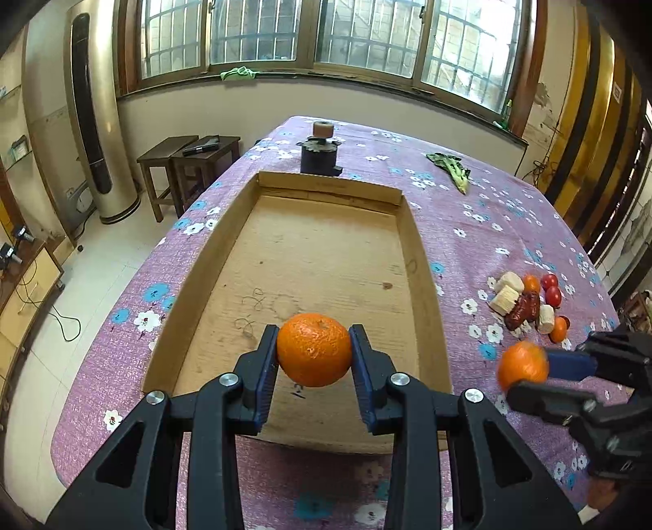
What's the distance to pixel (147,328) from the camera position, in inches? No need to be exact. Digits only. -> 7
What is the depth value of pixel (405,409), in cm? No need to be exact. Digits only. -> 6
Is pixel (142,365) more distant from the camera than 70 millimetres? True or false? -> true
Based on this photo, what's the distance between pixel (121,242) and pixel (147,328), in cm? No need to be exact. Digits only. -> 157
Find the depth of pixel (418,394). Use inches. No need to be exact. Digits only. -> 3
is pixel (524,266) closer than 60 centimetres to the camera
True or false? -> true
